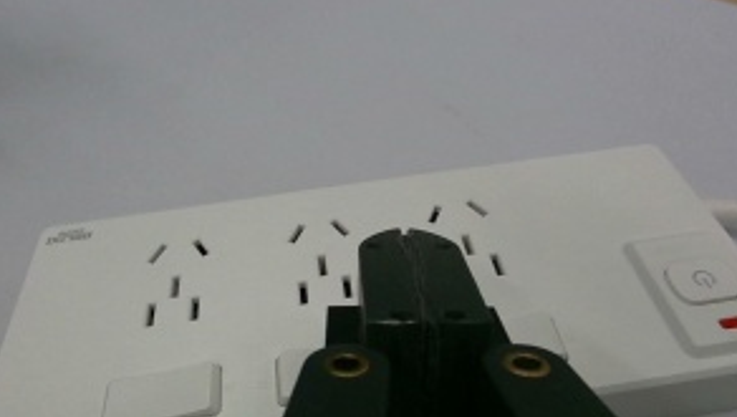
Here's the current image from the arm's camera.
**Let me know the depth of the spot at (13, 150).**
The depth is 0.251 m.

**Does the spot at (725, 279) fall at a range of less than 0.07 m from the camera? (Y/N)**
N.

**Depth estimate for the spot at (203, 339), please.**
It's 0.145 m away.

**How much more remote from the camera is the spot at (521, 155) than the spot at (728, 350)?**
My estimate is 0.093 m.

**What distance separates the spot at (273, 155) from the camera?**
The depth is 0.237 m.

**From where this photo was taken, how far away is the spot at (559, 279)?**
About 0.153 m from the camera.

